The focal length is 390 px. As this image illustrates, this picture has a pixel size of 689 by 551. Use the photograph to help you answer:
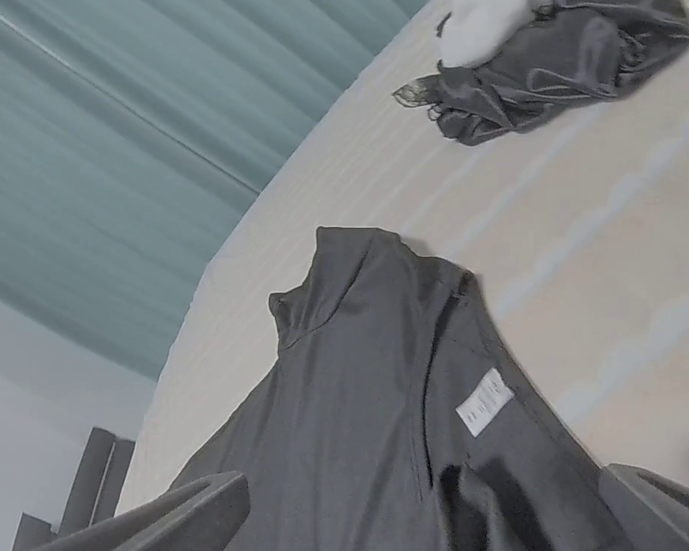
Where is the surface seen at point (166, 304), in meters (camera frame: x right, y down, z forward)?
(-1.050, 0.168, 2.219)

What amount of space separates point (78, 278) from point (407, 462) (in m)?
2.43

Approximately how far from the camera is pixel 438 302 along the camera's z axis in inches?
9.62

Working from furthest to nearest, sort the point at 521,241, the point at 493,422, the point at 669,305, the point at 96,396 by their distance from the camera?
the point at 96,396, the point at 521,241, the point at 493,422, the point at 669,305

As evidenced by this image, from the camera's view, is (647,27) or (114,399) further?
(114,399)

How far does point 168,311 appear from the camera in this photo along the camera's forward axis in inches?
88.50

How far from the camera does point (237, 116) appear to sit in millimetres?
1578

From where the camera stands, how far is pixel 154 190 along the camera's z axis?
1.78m

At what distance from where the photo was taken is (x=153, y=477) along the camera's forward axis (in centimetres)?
70.6

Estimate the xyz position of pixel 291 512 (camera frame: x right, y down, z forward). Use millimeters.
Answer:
(-45, 179, 268)

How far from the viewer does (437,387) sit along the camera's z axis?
0.22m

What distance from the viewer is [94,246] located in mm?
1942

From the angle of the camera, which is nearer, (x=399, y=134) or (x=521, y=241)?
(x=521, y=241)

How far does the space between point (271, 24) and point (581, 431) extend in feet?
5.41

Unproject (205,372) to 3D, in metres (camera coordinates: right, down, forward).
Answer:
(-0.273, 0.186, 0.732)

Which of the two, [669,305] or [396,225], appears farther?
[396,225]

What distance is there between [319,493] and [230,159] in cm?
166.2

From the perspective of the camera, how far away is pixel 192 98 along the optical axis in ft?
5.00

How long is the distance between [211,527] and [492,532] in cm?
11.8

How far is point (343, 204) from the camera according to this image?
0.55 meters

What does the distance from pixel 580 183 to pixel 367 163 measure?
15.29 inches

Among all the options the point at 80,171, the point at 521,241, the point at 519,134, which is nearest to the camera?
the point at 521,241

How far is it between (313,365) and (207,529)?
0.28 m
